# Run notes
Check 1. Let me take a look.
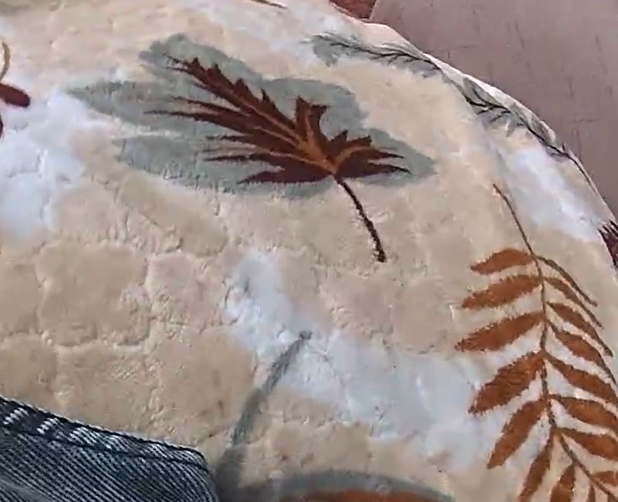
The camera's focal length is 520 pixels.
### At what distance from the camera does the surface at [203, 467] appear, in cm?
11.5cm

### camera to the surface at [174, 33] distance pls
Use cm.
26.6cm

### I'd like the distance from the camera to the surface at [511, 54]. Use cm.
39.5cm

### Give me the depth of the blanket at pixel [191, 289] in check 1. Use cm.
15.8cm

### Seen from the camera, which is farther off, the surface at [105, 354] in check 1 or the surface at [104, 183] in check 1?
The surface at [104, 183] in check 1

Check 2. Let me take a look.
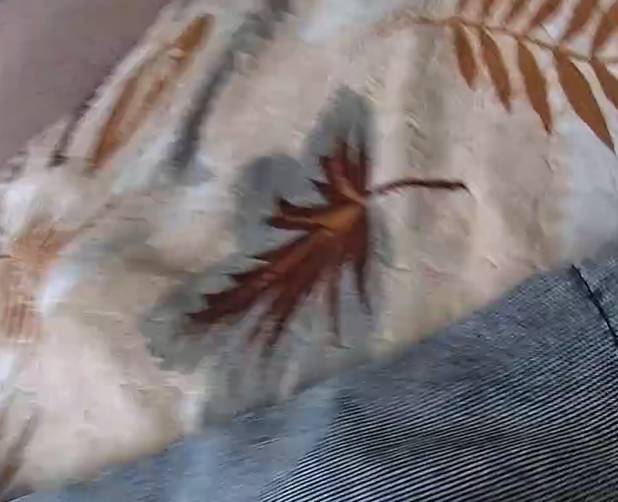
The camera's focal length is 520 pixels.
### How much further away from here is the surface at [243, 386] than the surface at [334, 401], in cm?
4.2cm

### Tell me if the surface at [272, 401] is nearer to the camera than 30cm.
Yes

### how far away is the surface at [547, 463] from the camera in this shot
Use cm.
10.8cm

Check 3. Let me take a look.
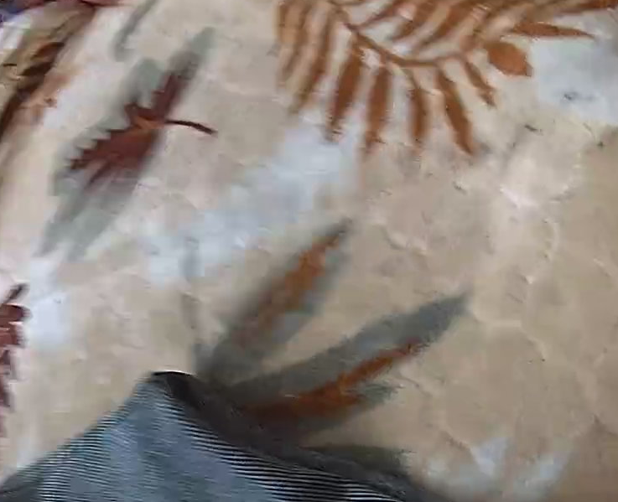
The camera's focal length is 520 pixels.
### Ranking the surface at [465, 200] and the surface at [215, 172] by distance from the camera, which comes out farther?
The surface at [215, 172]

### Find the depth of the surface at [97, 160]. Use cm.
29.5cm

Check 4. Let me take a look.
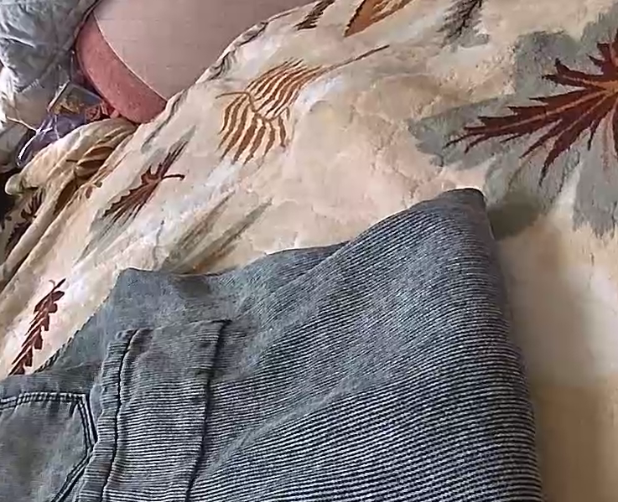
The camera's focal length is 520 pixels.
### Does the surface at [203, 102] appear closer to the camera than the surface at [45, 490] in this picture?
No

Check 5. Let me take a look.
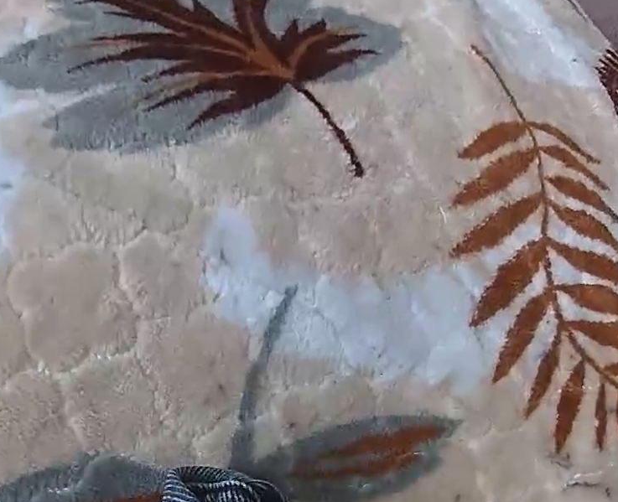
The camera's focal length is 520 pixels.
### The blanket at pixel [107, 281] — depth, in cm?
14.7cm

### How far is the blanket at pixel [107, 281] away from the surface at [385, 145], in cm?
11.5cm

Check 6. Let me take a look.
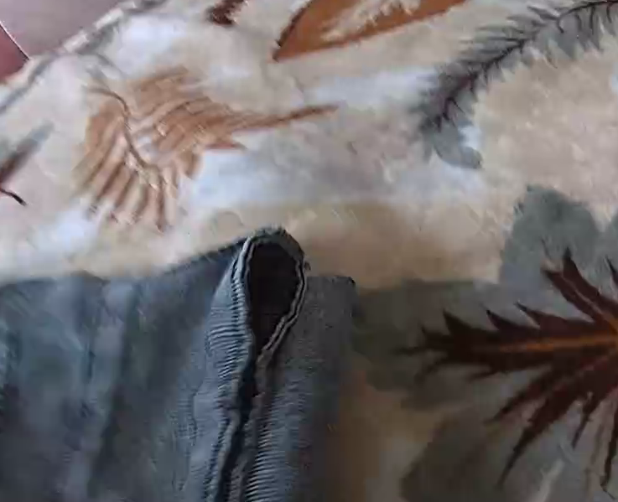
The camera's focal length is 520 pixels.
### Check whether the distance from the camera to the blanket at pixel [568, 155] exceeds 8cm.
Yes

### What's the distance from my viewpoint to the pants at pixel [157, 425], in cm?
14.3cm

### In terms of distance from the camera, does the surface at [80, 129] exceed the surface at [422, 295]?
Yes

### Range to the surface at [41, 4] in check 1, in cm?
24.7cm

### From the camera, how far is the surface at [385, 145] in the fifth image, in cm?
19.8cm

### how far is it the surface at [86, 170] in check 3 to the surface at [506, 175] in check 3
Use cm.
24.9cm

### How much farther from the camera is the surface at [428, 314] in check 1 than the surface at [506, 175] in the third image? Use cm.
5.3cm

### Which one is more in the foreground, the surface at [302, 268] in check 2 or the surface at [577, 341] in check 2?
The surface at [577, 341] in check 2

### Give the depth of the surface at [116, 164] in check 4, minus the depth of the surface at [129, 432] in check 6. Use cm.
47.8cm

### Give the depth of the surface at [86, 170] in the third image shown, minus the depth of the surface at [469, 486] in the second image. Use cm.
18.7cm

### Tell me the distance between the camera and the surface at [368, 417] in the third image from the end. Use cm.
13.8cm

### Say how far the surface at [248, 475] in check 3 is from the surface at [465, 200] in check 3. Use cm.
10.3cm

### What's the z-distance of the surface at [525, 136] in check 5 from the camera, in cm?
22.2cm

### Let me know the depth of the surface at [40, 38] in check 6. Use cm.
48.9cm

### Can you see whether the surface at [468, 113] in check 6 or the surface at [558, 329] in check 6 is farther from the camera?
The surface at [468, 113] in check 6

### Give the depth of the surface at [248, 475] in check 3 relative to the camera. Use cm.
13.2cm

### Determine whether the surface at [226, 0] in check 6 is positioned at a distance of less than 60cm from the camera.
Yes

